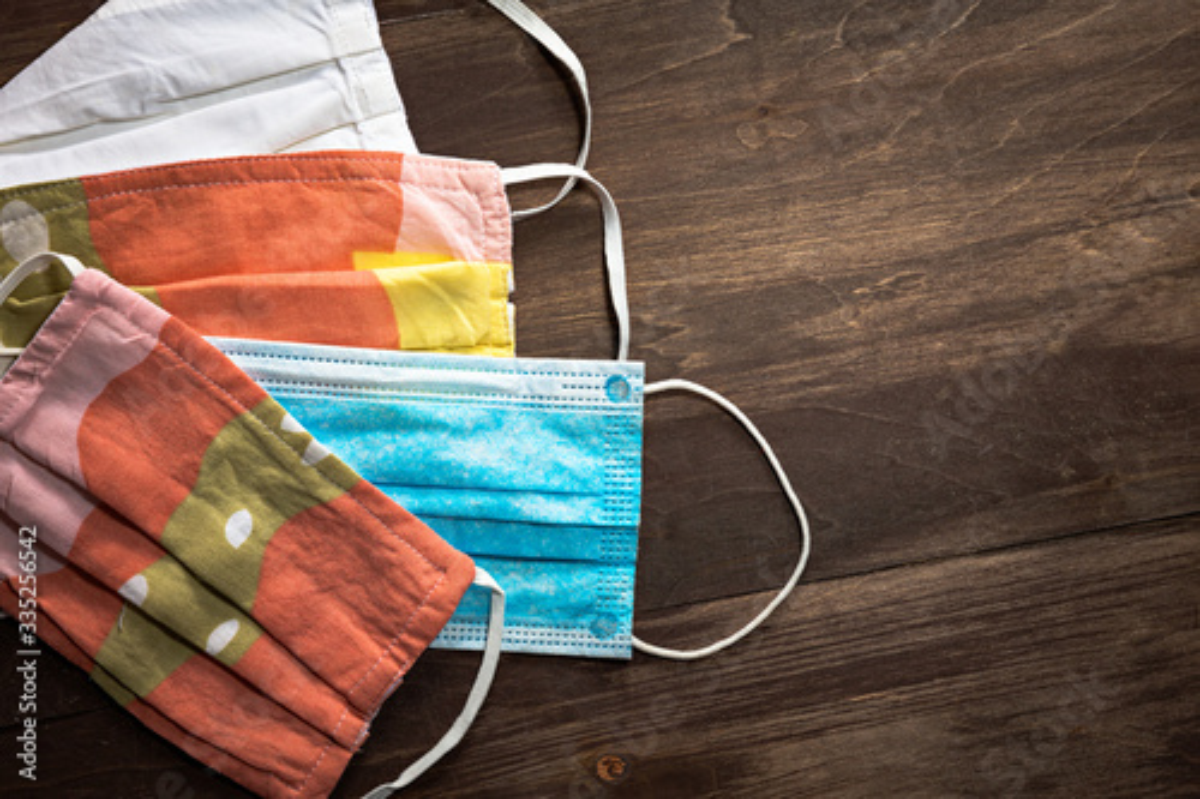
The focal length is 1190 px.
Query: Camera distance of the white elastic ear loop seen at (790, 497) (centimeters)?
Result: 38.0 cm or so.
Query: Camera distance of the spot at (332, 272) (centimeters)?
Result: 35.8 cm or so.
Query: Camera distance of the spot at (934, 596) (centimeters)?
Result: 38.1 cm or so.
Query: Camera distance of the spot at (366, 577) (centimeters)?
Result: 34.8 cm or so.
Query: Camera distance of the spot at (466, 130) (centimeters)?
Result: 39.3 cm or so.
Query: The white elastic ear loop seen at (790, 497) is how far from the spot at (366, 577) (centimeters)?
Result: Around 13.5 cm, point to point.
